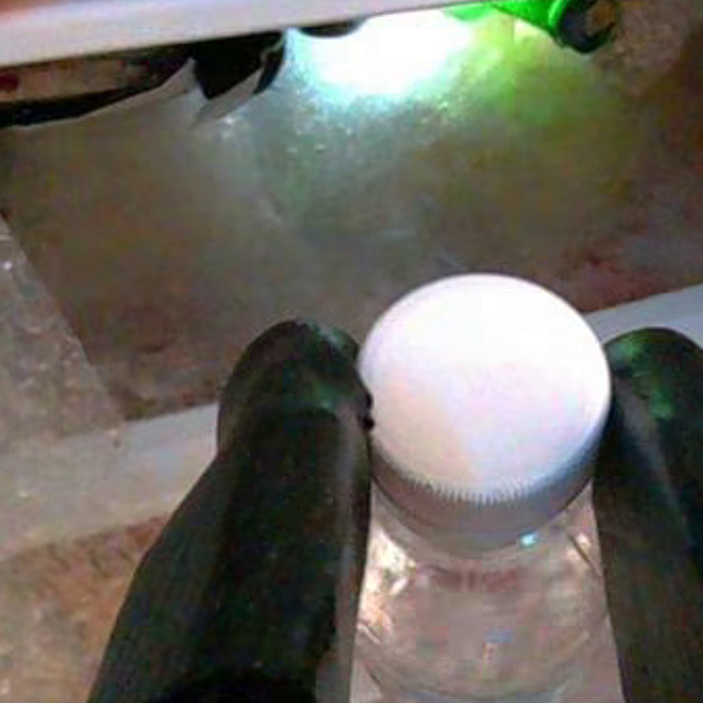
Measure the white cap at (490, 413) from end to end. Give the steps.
Actual span ≈ 3.0 cm
Edge pixels: (470, 275), (509, 544)
Apparent span = sqrt((509 - 470)^2 + (544 - 275)^2) = 272 px
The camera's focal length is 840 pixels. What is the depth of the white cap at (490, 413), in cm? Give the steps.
Distance from the camera = focal length * actual span / apparent span = 840 * 3.0 / 272 = 9.3 cm
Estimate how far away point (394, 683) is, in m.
0.12
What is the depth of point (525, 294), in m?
0.09
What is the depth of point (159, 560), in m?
0.07
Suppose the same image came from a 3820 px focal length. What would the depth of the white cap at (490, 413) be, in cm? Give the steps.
Distance from the camera = focal length * actual span / apparent span = 3820 * 3.0 / 272 = 42.1 cm
